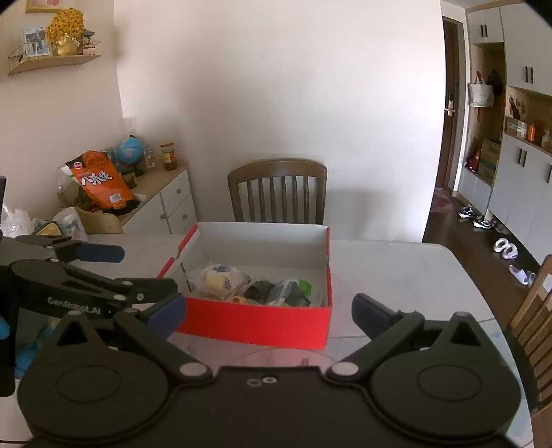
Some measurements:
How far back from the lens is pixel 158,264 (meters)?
0.60 meters.

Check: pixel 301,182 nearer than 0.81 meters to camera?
No

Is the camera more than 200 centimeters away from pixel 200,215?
No

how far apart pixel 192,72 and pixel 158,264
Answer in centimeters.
Around 92 centimeters.

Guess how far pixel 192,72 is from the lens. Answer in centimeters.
Roughly 98 centimeters from the viewpoint.

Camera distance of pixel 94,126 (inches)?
Depth: 36 inches.

